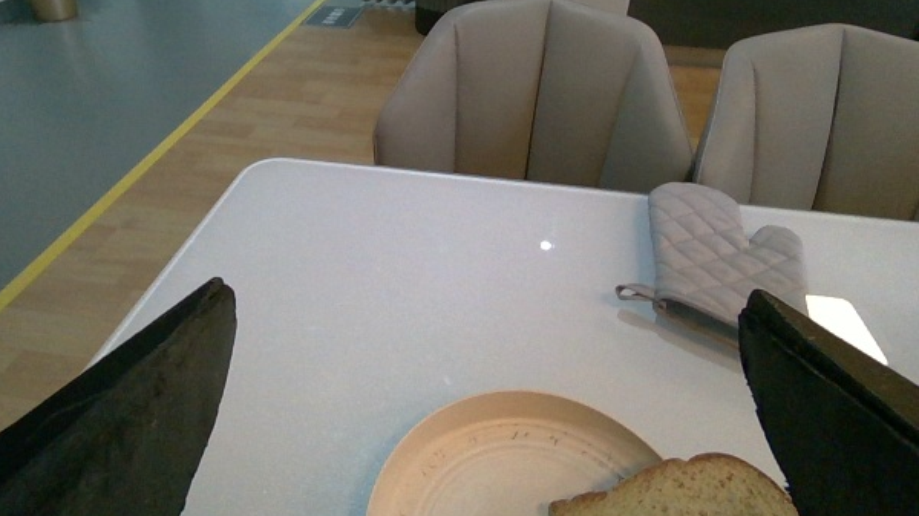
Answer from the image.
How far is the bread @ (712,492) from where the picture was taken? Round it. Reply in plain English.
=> The camera sees the bread @ (712,492) at a depth of 39 centimetres.
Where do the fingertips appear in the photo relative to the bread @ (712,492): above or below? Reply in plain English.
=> In the photo, the fingertips are above the bread @ (712,492).
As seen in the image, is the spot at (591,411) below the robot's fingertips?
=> Yes.
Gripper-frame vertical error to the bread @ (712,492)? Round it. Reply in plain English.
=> To line the gripper up with the bread @ (712,492) in its own frame, it must move 30 centimetres down.
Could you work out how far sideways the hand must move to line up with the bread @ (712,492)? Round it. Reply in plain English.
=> Laterally, the bread @ (712,492) lies away from the gripper tips by 17 centimetres right.
